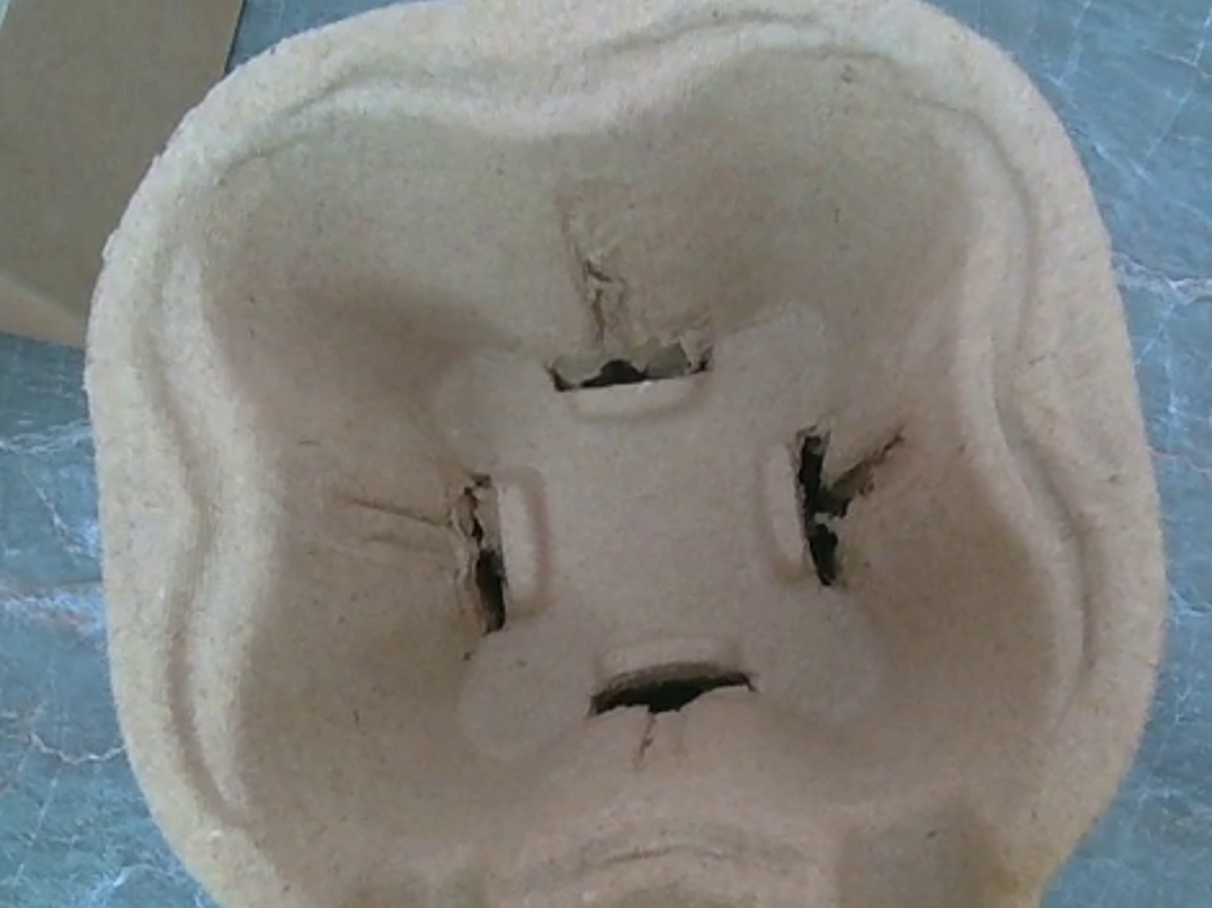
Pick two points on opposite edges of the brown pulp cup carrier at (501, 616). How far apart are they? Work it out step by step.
Physical size ~ 10.2 cm
Opposite edges: (112, 651), (1163, 558)
Size in the image = sqrt((1163 - 112)**2 + (651 - 558)**2) = 1055 px
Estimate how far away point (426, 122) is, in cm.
10.5
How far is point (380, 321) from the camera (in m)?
0.121
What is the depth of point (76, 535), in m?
0.208
